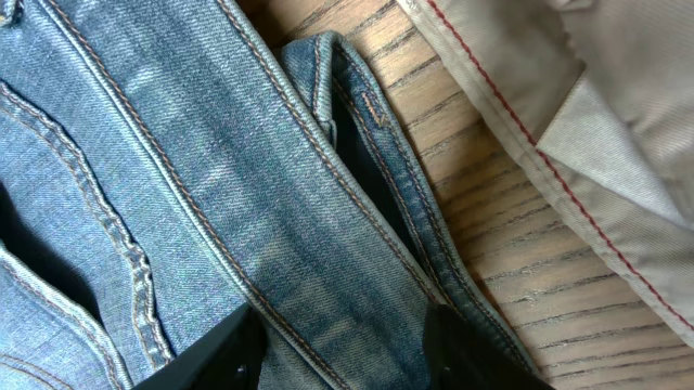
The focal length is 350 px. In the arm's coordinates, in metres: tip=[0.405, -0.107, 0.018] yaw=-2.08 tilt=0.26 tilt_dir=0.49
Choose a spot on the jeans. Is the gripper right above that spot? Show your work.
Jeans: pixel (215, 187)
Spot straight below the gripper: (343, 322)
Error right in the image ≈ -0.033 m
Error up in the image ≈ 0.036 m
Image right, in the arm's axes = (cos(yaw), sin(yaw)) = (cos(-2.08), sin(-2.08)) = (-0.487, -0.873)
Image up, in the arm's axes = (-sin(yaw), cos(yaw)) = (0.873, -0.487)
Move = error right × image right + error up × image up = -0.033 × (-0.487, -0.873) + 0.036 × (0.873, -0.487) = (0.047, 0.011) m
Goal = tip + move = (0.405, -0.107) + (0.047, 0.011) = (0.452, -0.096) m
Length of the move = √(0.047² + 0.011²) = 0.048 m
Lined up (within 0.02 m)? 0.048 ≥ 0.02, so no
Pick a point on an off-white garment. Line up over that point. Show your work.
Off-white garment: pixel (591, 122)
Spot straight below the gripper: (343, 322)
Error right in the image ≈ 0.054 m
Error up in the image ≈ 0.053 m
Image right, in the arm's axes = (cos(yaw), sin(yaw)) = (cos(-2.08), sin(-2.08)) = (-0.487, -0.873)
Image up, in the arm's axes = (-sin(yaw), cos(yaw)) = (0.873, -0.487)
Move = error right × image right + error up × image up = 0.054 × (-0.487, -0.873) + 0.053 × (0.873, -0.487) = (0.020, -0.073) m
Goal = tip + move = (0.405, -0.107) + (0.020, -0.073) = (0.425, -0.180) m
Length of the move = √(0.020² + (-0.073)²) = 0.076 m
Already lined up (within 0.02 m)? 0.076 ≥ 0.02, so no
